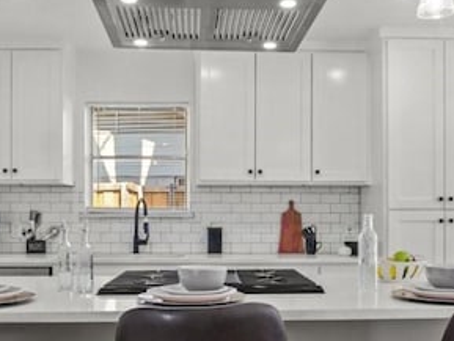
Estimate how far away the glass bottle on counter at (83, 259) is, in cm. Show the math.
Edge pixels: (84, 224), (83, 294)
Actual size ≈ 22.1 cm
Size in pixels = √((84 − 83)² + (294 − 224)²) = 70 px
Focal length ≈ 600 px
Distance = focal length × actual size ÷ size in pixels = 600 × 22.1 ÷ 70 = 189.4 cm
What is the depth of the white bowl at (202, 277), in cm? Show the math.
Edge pixels: (178, 278), (226, 278)
Actual size ≈ 13.0 cm
Size in pixels = 226 − 178 = 48 px
Distance = focal length × actual size ÷ size in pixels = 600 × 13.0 ÷ 48 = 162.5 cm
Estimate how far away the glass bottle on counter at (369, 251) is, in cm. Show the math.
Edge pixels: (368, 213), (367, 289)
Actual size ≈ 26.0 cm
Size in pixels = √((368 − 367)² + (289 − 213)²) = 76 px
Distance = focal length × actual size ÷ size in pixels = 600 × 26.0 ÷ 76 = 205.3 cm
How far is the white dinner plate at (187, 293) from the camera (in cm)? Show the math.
Edge pixels: (148, 289), (238, 292)
Actual size ≈ 24.4 cm
Size in pixels = √((238 − 148)² + (292 − 289)²) = 90 px
Distance = focal length × actual size ÷ size in pixels = 600 × 24.4 ÷ 90 = 162.7 cm
